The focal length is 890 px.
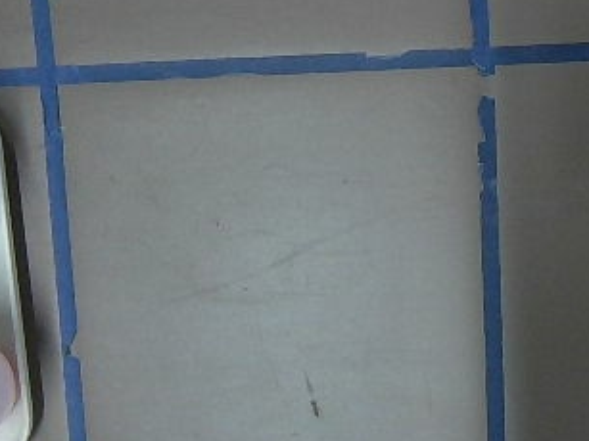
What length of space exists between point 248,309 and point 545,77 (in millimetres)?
209

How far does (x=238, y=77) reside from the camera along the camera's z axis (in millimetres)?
491

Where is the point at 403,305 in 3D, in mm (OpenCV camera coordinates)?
(61, 48, 495)

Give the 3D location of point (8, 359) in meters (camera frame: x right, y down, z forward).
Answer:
(-0.160, 0.078, 0.535)

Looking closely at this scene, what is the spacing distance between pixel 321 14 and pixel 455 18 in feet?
0.237

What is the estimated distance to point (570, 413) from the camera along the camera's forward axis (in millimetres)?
487

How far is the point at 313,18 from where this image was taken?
18.85 inches

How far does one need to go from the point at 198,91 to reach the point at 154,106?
2.6cm

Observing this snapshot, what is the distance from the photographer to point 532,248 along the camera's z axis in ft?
1.565

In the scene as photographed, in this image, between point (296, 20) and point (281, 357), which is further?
point (281, 357)

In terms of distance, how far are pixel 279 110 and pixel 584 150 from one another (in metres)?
0.167

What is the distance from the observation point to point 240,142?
1.628 feet

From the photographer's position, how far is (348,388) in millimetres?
507

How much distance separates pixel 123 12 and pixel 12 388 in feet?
0.716

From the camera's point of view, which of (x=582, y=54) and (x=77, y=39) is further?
(x=77, y=39)

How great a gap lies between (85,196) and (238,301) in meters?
0.103

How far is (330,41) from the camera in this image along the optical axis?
479 millimetres

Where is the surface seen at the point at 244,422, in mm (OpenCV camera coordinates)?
(-28, 115, 521)

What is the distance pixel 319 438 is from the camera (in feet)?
1.689

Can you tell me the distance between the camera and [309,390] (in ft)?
1.678
